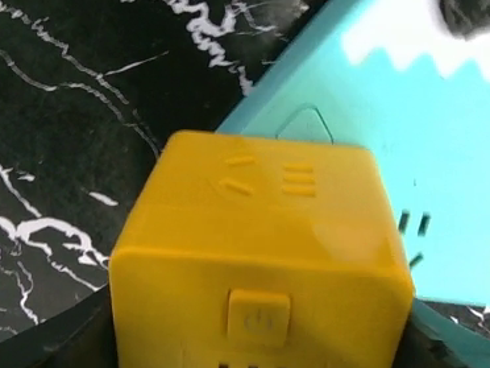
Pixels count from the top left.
If the photo were cut along a vertical line running between the yellow cube plug adapter and the teal power strip, which piece would hold the yellow cube plug adapter, the right or left one?
=> Left.
Is the claim 'the teal power strip is not on the left side of the photo' correct?
=> Yes.
In standard image coordinates, where y grows downward, which of the yellow cube plug adapter or the teal power strip has the larger y value?
=> The yellow cube plug adapter.
